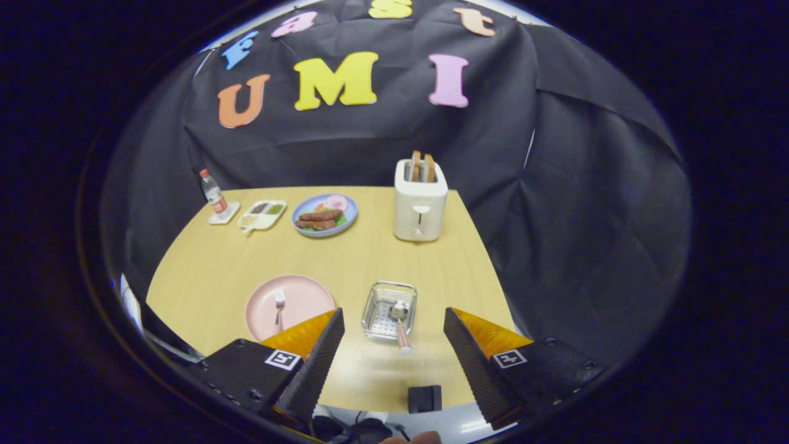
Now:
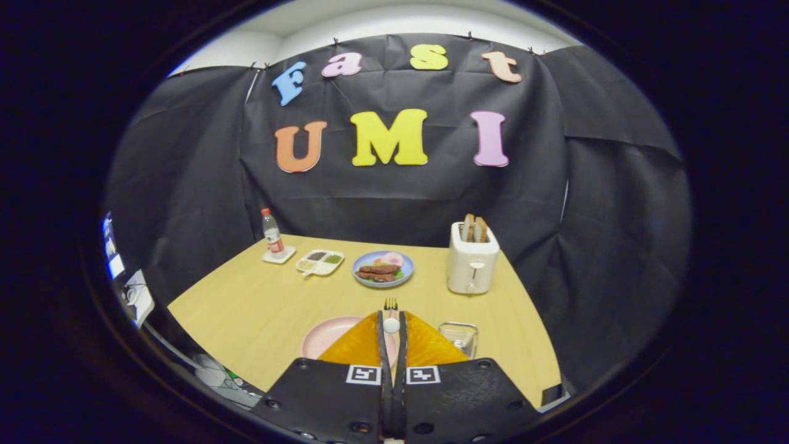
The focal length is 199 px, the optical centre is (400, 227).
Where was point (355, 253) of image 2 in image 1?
[297, 200]
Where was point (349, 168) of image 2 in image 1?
[292, 113]
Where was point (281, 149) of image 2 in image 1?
[223, 108]
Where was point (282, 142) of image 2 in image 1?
[224, 101]
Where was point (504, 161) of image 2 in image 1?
[463, 102]
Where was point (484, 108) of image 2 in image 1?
[446, 52]
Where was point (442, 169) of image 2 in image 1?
[392, 108]
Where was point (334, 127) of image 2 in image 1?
[277, 78]
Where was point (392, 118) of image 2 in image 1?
[339, 61]
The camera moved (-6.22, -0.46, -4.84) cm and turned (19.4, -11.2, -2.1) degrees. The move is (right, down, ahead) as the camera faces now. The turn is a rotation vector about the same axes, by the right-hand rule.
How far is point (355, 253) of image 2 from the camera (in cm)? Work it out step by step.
In image 1: (297, 200)
Lens distortion: too large to triangulate
Depth: about 75.9 cm
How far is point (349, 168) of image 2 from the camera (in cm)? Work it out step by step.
In image 1: (292, 113)
Lens distortion: too large to triangulate
Depth: about 85.6 cm
